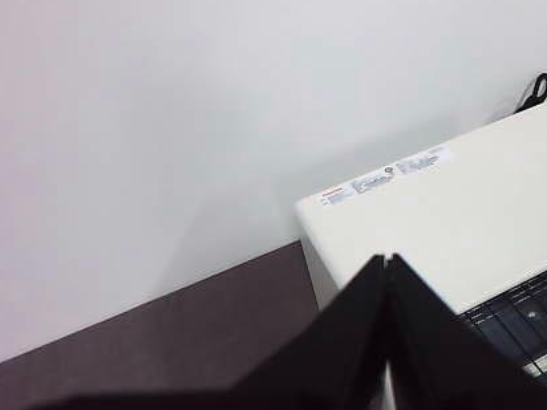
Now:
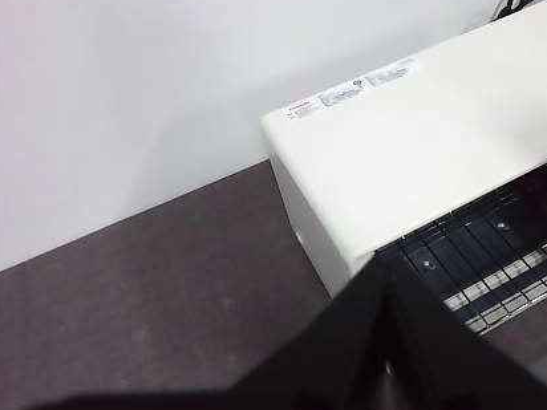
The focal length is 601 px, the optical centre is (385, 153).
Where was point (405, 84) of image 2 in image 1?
[437, 172]
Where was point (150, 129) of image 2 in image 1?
[186, 211]
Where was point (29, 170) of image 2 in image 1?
[68, 251]
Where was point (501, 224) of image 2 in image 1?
[531, 314]
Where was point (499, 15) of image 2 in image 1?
[525, 104]
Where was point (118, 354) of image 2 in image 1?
out of view
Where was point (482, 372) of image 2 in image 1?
on the gripper
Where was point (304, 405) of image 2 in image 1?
on the gripper
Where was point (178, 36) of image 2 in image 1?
[218, 123]
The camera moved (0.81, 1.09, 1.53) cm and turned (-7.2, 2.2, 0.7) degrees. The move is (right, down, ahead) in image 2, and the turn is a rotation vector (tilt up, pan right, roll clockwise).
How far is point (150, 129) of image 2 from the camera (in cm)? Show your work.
In image 1: (186, 211)
Lens distortion: small
Without the rotation = (186, 211) rotated by (7.2, -2.2, -0.7) degrees = (161, 138)
Shift in x = 161 - 150 = 11 px
Pixels from centre = 161 - 385 = -224 px
Depth = (focal length * move right - pixels from centre * move ahead) / shift = (601 * 0.81 - (-224) * 1.53) / 11 = (486.81 - (-342.72)) / 11 = 829.53 / 11 = 75.4 cm
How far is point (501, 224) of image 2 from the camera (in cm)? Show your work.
In image 1: (531, 314)
Lens distortion: small
Without the rotation = (531, 314) rotated by (7.2, -2.2, -0.7) degrees = (505, 233)
Shift in y = 233 - 224 = 9 px, too small to triangulate
Estimated depth ≈ 66.4 cm
